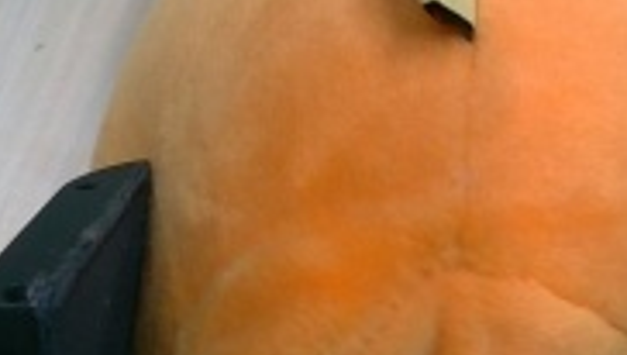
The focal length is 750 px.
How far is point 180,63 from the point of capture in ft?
0.291

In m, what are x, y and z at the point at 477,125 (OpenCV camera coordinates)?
(0.016, -0.005, 0.072)

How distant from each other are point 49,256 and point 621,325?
5.7cm

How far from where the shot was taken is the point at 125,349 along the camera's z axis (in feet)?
0.286

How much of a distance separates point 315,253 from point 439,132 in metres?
0.017

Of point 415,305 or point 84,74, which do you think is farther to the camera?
point 84,74

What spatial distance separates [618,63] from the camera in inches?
3.00

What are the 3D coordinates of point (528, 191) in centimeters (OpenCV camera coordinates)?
(2.1, 0.1, 7.2)

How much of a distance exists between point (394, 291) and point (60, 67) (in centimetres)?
17.6

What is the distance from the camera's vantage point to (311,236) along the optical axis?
0.073 metres

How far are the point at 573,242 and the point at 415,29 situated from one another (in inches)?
1.04

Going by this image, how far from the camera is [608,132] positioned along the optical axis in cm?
7.4

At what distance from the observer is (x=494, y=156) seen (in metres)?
0.072

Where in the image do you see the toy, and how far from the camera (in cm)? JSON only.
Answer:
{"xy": [425, 215], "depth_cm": 7.2}

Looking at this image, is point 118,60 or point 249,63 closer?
point 249,63

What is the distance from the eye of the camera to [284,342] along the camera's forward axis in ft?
0.231

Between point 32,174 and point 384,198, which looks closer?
point 384,198

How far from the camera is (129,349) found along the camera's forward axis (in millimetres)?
89
